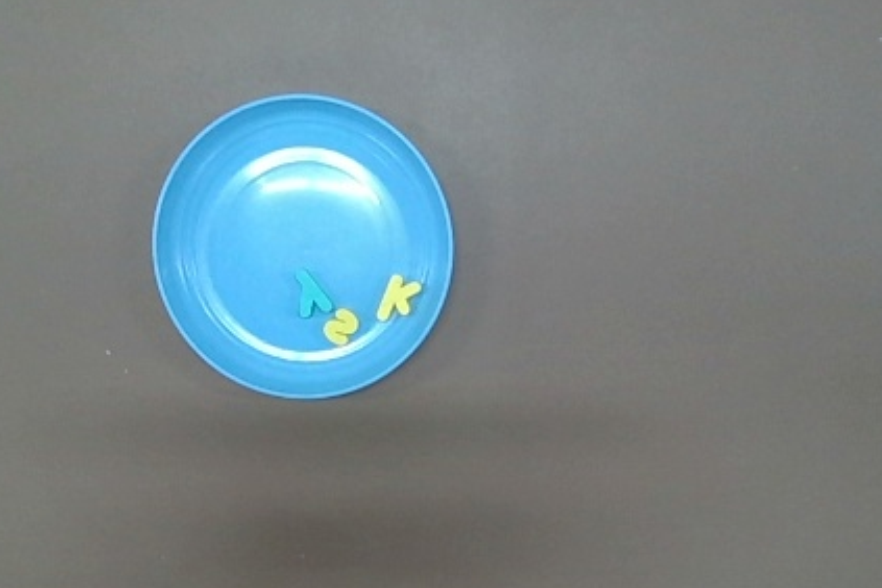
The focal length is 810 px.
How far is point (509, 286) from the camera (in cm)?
55.7
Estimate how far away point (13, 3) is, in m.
0.528
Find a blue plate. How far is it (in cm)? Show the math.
Pixel: (303, 240)
Endpoints: (302, 94), (302, 397)
Size in pixels = 397 - 94 = 303 px
Physical size ≈ 19.8 cm
Distance = focal length × physical size / size in pixels = 810 × 19.8 / 303 = 52.9 cm
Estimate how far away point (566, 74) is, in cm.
53.1
